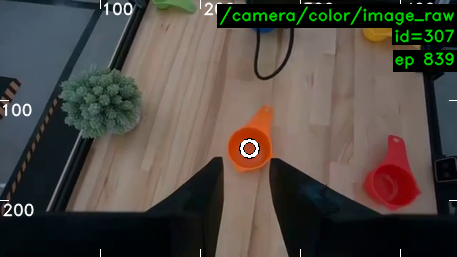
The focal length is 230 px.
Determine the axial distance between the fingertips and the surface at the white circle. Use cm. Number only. 34.9
